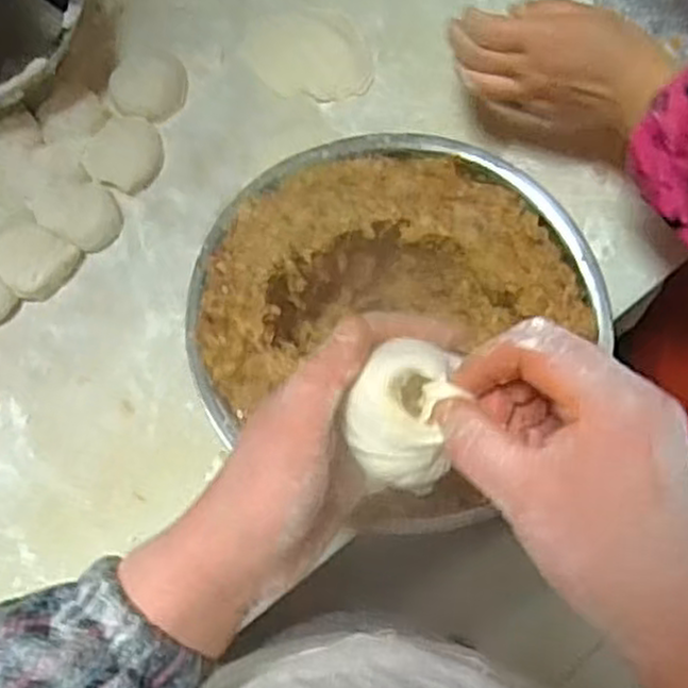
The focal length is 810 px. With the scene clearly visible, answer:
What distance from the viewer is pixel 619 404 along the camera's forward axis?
277 mm

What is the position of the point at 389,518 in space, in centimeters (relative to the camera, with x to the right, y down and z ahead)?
(2.6, 10.0, 47.1)

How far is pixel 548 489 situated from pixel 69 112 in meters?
0.487

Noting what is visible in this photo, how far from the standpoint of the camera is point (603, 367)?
282 mm

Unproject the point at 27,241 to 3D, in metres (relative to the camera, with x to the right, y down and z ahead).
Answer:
(-0.228, -0.073, 0.573)

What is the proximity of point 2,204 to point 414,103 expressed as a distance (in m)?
0.327

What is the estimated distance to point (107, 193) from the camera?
60.6cm

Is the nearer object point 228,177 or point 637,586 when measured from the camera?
point 637,586

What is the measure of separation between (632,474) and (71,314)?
0.440 m

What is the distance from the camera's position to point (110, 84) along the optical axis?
62.8cm

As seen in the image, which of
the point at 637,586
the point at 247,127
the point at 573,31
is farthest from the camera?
the point at 247,127

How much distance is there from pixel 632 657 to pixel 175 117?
51.2cm

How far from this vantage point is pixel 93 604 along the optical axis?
30.5cm

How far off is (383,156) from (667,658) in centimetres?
36.5

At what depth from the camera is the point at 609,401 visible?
27.7 cm

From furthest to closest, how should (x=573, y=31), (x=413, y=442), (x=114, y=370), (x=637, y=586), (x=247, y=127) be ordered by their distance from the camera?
(x=247, y=127) → (x=114, y=370) → (x=573, y=31) → (x=413, y=442) → (x=637, y=586)

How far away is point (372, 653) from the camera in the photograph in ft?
1.048

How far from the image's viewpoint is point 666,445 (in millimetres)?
278

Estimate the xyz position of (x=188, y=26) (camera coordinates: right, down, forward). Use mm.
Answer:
(-127, -261, 656)

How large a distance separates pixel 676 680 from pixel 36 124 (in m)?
0.548

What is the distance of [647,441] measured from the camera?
0.272m

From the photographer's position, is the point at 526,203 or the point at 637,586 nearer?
the point at 637,586
